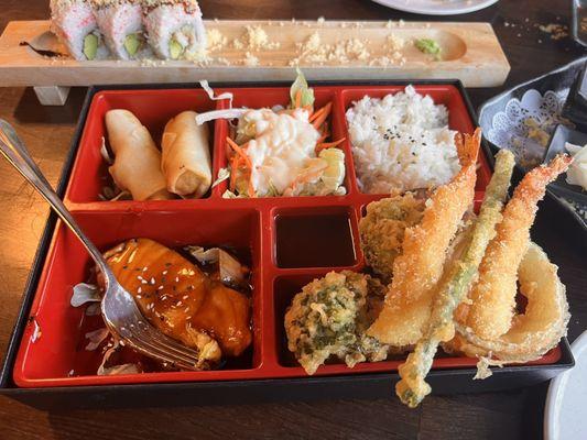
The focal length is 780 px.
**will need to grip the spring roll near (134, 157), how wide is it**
roughly 0.034 m

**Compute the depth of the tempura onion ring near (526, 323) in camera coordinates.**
roughly 0.395 m

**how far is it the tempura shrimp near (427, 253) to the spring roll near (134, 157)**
roughly 0.223 m

